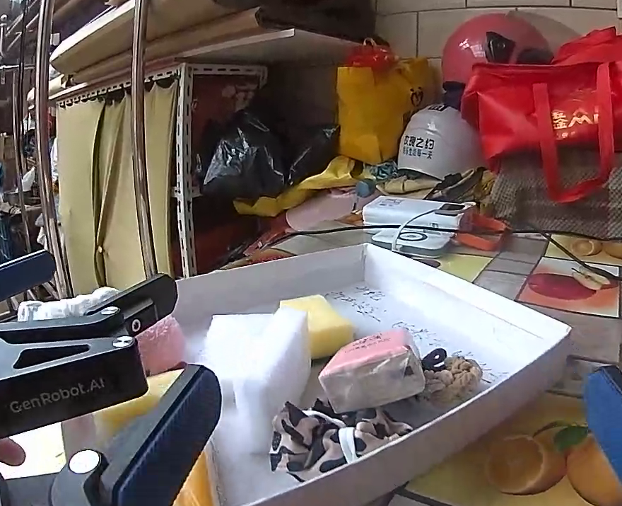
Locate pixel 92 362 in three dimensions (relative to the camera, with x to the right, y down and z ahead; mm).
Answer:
(-70, 33, 121)

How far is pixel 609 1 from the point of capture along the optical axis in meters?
0.711

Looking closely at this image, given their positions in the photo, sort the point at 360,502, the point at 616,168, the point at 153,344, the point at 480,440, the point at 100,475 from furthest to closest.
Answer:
the point at 616,168
the point at 153,344
the point at 480,440
the point at 360,502
the point at 100,475

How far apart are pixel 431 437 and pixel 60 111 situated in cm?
194.4

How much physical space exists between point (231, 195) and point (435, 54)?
649 millimetres

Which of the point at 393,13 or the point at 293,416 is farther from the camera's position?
the point at 393,13

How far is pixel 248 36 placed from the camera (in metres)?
0.816

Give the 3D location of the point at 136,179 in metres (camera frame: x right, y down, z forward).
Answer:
(-0.383, -0.152, 0.884)

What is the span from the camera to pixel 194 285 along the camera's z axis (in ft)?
1.240

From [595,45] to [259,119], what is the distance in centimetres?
80.5

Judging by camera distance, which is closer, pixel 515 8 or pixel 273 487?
pixel 273 487

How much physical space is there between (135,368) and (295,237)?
1.578 feet

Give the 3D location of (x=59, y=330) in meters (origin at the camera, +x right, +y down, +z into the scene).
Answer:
(-0.092, 0.028, 0.137)

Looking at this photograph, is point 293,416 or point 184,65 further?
point 184,65

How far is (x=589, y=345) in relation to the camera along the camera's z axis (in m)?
0.293

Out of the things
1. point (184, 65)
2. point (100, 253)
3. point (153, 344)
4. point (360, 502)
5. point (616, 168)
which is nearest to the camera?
point (360, 502)

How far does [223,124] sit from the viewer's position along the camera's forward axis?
111.6 cm

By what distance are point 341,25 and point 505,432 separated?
1004 mm

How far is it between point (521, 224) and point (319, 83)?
31.00 inches

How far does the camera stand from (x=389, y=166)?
962 millimetres

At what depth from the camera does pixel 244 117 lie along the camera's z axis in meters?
1.091

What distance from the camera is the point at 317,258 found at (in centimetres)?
43.0

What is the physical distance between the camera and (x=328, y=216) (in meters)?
0.958
